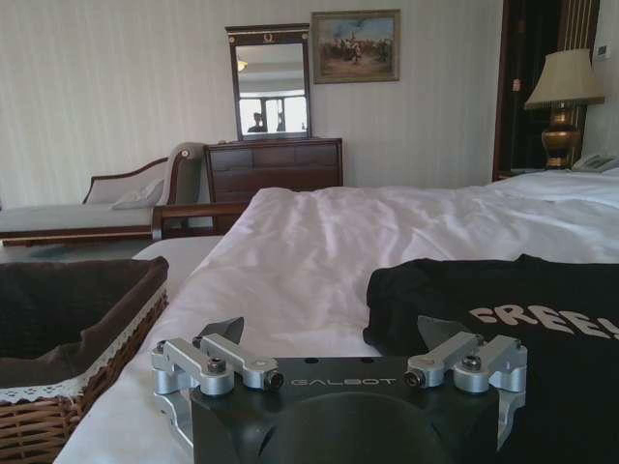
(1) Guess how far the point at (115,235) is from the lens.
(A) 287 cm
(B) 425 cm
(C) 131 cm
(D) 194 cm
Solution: A
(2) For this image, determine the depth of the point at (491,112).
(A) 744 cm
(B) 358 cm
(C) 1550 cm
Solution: B
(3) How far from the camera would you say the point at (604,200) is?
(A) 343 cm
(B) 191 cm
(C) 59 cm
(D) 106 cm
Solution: D
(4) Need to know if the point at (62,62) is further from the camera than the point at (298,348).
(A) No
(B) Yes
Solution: B
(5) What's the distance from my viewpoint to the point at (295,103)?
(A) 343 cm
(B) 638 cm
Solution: A
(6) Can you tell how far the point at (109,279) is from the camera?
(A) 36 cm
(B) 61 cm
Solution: B
